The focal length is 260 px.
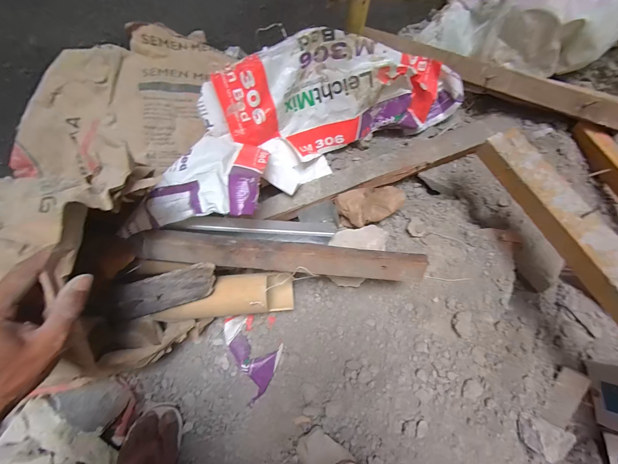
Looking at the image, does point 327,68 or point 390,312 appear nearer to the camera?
point 390,312

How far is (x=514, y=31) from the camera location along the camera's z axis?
0.565m

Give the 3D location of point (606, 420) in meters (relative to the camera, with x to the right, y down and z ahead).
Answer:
(0.488, 0.309, 0.431)

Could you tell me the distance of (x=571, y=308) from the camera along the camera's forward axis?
50.4 centimetres

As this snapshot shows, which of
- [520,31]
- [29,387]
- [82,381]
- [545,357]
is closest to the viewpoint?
[29,387]

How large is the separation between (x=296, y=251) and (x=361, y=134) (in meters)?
0.363

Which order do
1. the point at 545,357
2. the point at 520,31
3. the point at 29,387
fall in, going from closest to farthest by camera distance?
the point at 29,387 → the point at 545,357 → the point at 520,31

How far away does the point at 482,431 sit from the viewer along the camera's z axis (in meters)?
0.423

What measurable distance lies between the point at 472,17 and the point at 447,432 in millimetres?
842

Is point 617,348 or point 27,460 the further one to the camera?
point 617,348

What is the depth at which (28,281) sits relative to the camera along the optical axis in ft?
0.772

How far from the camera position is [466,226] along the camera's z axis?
1.706 feet

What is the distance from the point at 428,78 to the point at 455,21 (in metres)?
0.146

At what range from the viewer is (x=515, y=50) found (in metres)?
0.599

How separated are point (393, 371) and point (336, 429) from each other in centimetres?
13.7

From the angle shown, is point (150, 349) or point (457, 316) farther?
point (457, 316)

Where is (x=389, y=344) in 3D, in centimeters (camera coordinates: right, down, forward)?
(14.3, 20.0, 46.5)

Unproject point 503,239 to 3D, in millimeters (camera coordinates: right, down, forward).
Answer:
(358, 13, 485)

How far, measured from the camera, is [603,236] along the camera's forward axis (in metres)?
0.351

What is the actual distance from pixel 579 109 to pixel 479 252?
37.6cm

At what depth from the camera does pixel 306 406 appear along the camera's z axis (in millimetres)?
445

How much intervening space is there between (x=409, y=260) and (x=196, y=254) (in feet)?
1.058

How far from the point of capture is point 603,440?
43.9 centimetres
